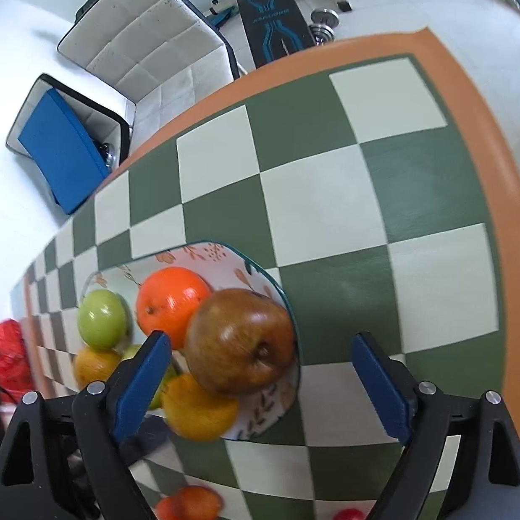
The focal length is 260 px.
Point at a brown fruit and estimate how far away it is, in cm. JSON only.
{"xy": [240, 339], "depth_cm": 12.6}
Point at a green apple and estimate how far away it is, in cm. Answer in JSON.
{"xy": [102, 316], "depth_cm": 21.1}
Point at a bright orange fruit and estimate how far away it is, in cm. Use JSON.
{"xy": [169, 296], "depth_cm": 16.5}
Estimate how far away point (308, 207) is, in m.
0.18
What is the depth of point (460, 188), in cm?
13.3
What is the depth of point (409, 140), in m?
0.15
